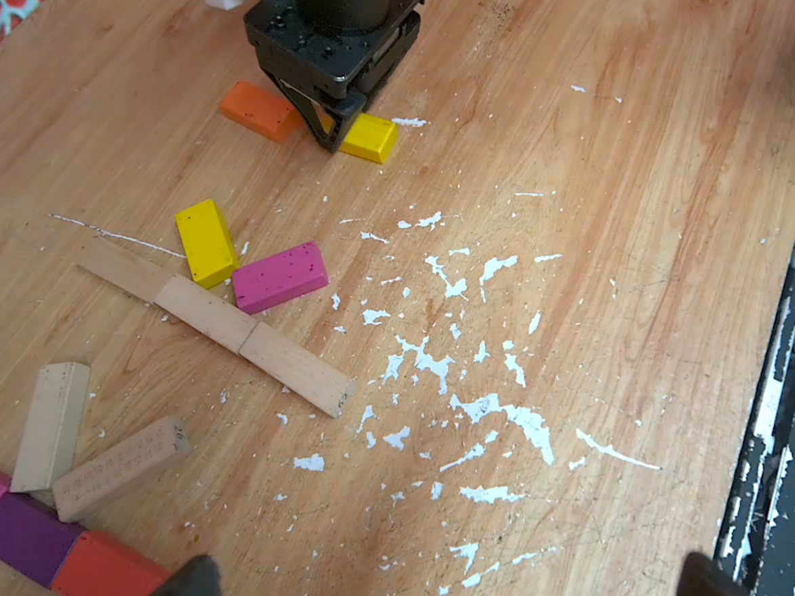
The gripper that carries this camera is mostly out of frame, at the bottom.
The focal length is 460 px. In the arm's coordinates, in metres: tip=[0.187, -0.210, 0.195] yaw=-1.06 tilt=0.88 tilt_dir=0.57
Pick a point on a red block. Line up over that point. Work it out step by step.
Red block: at (107, 576)
Spot straight below the gripper: (471, 546)
Error right in the image ≈ -0.203 m
Error up in the image ≈ -0.014 m
Image right, in the arm's axes = (cos(yaw), sin(yaw)) = (cos(-1.06), sin(-1.06)) = (0.489, -0.872)
Image up, in the arm's axes = (-sin(yaw), cos(yaw)) = (0.872, 0.489)
Move = error right × image right + error up × image up = -0.203 × (0.489, -0.872) + (-0.014) × (0.872, 0.489) = (-0.111, 0.170) m
Target = tip + move = (0.187, -0.210) + (-0.111, 0.170) = (0.076, -0.040) m
Distance to move = √((-0.111)² + 0.170²) = 0.203 m
Lined up before the move (within 0.02 m)? 0.203 ≥ 0.02, so no
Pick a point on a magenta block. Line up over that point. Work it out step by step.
Magenta block: at (287, 274)
Spot straight below the gripper: (471, 546)
Error right in the image ≈ -0.121 m
Error up in the image ≈ 0.160 m
Image right, in the arm's axes = (cos(yaw), sin(yaw)) = (cos(-1.06), sin(-1.06)) = (0.489, -0.872)
Image up, in the arm's axes = (-sin(yaw), cos(yaw)) = (0.872, 0.489)
Move = error right × image right + error up × image up = -0.121 × (0.489, -0.872) + 0.160 × (0.872, 0.489) = (0.080, 0.184) m
Target = tip + move = (0.187, -0.210) + (0.080, 0.184) = (0.267, -0.026) m
Distance to move = √(0.080² + 0.184²) = 0.201 m
Lined up before the move (within 0.02 m)? 0.201 ≥ 0.02, so no
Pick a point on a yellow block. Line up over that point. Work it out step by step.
Yellow block: at (206, 240)
Spot straight below the gripper: (471, 546)
Error right in the image ≈ -0.186 m
Error up in the image ≈ 0.188 m
Image right, in the arm's axes = (cos(yaw), sin(yaw)) = (cos(-1.06), sin(-1.06)) = (0.489, -0.872)
Image up, in the arm's axes = (-sin(yaw), cos(yaw)) = (0.872, 0.489)
Move = error right × image right + error up × image up = -0.186 × (0.489, -0.872) + 0.188 × (0.872, 0.489) = (0.073, 0.254) m
Target = tip + move = (0.187, -0.210) + (0.073, 0.254) = (0.260, 0.044) m
Distance to move = √(0.073² + 0.254²) = 0.264 m
Lined up before the move (within 0.02 m)? 0.264 ≥ 0.02, so no
